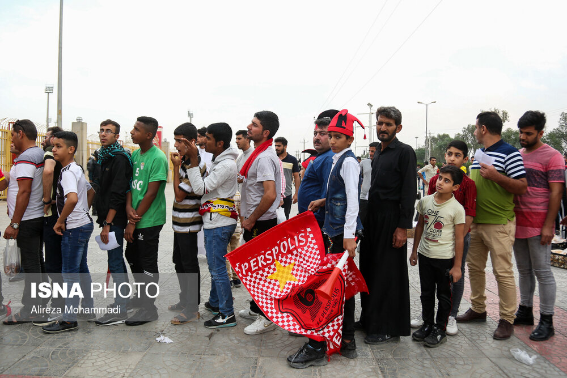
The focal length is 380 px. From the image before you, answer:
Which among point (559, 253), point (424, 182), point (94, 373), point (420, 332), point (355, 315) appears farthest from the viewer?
point (424, 182)

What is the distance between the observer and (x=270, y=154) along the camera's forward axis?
3596 millimetres

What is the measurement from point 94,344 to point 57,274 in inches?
40.7

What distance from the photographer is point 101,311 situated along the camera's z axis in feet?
12.8

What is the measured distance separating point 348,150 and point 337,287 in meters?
1.15

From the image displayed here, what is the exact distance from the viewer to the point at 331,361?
302cm

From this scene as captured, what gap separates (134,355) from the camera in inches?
120

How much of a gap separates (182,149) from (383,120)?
6.01 feet

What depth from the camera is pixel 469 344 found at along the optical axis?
3289 mm

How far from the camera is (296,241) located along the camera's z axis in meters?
3.18

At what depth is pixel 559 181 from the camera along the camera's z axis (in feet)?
11.4

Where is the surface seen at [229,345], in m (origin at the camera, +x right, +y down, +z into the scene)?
(-0.47, 1.35, 3.24)

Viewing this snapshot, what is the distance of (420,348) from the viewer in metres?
3.22

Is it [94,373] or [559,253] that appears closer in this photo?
[94,373]

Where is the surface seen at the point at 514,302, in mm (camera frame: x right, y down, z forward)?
(2100, 1031, 3414)

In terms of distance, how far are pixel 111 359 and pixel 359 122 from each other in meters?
2.87

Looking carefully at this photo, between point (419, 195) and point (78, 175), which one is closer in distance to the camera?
point (78, 175)

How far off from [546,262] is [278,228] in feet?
8.33

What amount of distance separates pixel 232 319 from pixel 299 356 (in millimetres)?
926

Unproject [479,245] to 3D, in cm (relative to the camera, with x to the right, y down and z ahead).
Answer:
(195, 56, 374)

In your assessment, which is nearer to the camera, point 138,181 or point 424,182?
point 138,181

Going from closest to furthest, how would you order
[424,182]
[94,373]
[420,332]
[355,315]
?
[94,373] → [420,332] → [355,315] → [424,182]

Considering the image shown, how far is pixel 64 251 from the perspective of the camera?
3.55m
